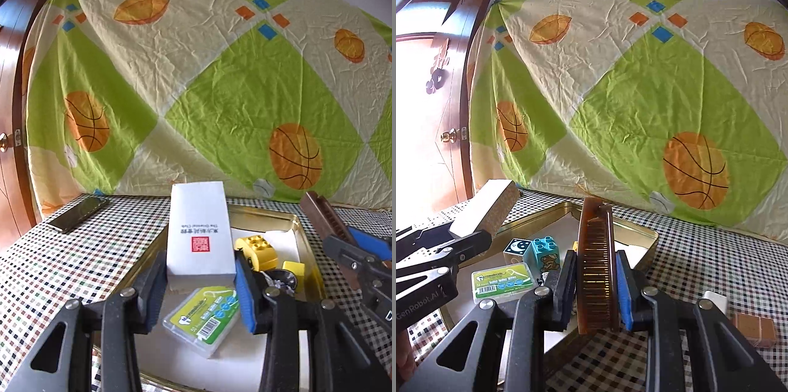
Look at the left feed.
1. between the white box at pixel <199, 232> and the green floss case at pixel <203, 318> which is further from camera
The green floss case
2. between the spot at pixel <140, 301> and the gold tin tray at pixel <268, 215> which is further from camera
The gold tin tray at pixel <268, 215>
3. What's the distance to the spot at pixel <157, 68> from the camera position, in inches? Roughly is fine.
~13 in
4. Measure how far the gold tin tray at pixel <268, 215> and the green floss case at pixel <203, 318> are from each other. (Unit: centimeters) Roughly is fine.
~22 cm
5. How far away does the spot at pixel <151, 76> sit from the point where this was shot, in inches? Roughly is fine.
~14 in
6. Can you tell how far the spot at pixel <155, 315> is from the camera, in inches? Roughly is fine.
~3 in
